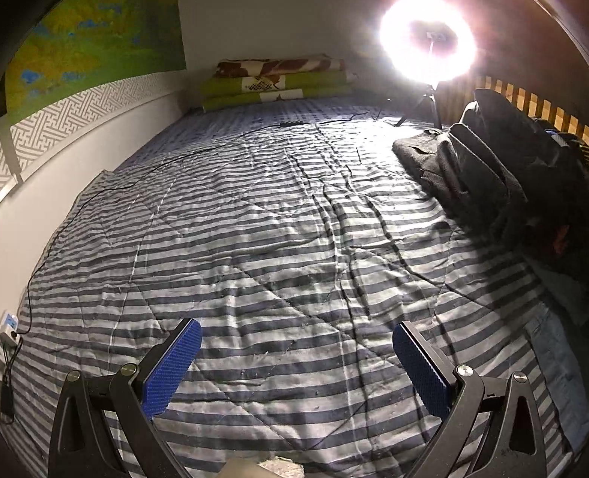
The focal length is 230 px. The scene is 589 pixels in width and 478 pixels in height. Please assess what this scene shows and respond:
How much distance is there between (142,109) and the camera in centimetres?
84.5

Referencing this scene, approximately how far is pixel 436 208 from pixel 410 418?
0.292m

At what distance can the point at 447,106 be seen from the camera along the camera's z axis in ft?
2.393

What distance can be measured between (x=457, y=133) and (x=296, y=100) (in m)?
1.024

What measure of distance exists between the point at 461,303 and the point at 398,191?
0.208m

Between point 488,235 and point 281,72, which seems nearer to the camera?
point 488,235

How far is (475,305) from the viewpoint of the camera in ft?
0.618

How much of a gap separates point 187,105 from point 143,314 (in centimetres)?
172.0

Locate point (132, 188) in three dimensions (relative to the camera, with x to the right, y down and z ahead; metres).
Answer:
(-0.425, -0.139, 0.496)

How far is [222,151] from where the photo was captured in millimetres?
560

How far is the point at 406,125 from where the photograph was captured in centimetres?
64.1

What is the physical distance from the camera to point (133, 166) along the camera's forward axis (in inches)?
25.14

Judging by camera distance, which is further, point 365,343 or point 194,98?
point 194,98

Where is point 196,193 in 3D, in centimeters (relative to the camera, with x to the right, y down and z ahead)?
(-18.3, -8.7, 40.5)

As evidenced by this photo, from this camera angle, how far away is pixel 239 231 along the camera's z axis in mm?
307

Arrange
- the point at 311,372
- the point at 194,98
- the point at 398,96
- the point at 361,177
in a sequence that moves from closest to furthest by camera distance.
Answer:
1. the point at 311,372
2. the point at 361,177
3. the point at 398,96
4. the point at 194,98

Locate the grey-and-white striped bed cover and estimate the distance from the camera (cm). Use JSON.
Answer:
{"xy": [259, 229], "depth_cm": 30.5}

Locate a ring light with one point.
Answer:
(428,38)

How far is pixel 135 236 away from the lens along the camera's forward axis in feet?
1.089

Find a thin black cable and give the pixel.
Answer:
(107, 190)
